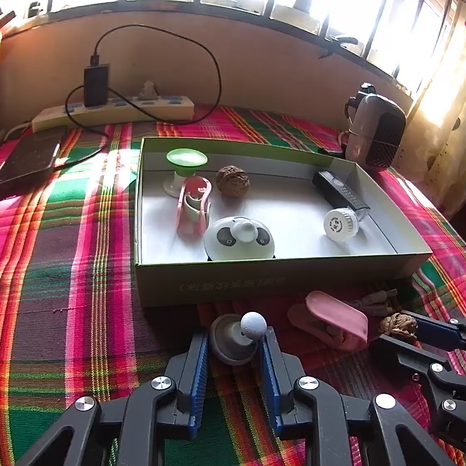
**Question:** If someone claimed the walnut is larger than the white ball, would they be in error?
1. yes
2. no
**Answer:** 2.

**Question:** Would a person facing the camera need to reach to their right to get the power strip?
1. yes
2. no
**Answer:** 1.

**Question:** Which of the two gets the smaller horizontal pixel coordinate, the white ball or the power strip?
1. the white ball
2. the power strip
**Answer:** 2.

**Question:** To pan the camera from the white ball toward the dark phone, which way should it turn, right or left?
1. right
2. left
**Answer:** 2.

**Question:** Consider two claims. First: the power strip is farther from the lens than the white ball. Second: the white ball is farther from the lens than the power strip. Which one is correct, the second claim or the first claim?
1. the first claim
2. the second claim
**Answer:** 1.

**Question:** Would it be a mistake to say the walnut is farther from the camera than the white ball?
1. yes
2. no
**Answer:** 2.

